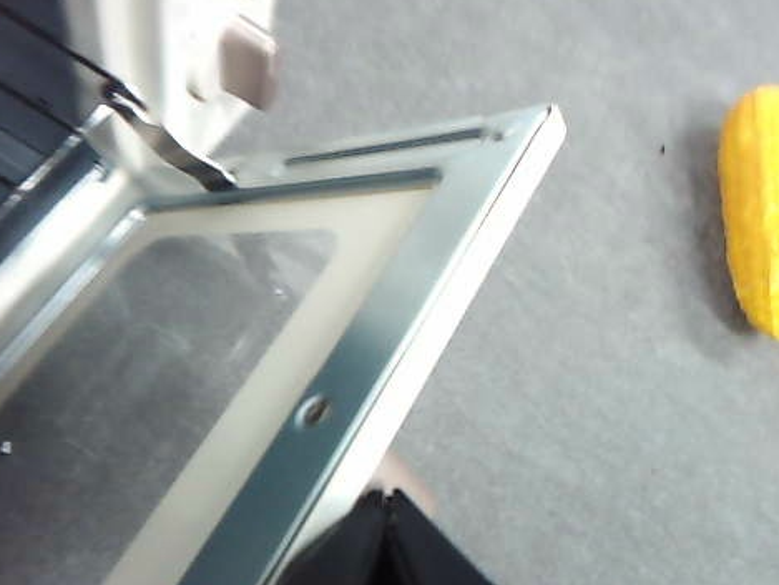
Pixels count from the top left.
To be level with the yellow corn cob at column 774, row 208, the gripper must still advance 245 millimeters.
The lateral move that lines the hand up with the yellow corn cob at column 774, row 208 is 178 millimeters to the right.
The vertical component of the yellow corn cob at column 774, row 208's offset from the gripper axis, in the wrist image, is 16 millimeters up.
